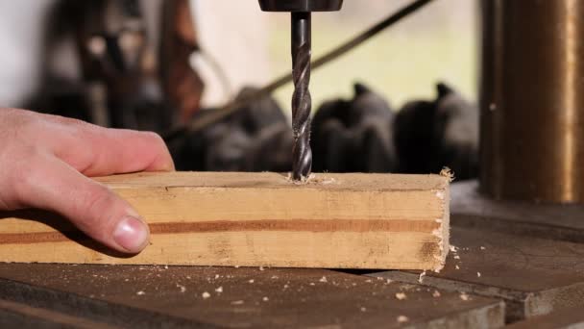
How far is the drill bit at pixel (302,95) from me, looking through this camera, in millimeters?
Close to 900 mm.

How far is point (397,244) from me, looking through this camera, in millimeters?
Close to 870 mm.

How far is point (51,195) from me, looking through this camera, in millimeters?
Close to 869 mm.

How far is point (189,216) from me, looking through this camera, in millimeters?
Close to 895 mm.

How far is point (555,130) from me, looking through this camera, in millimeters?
Close to 1136 mm.

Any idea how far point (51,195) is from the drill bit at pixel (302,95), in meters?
Estimated: 0.149 m.

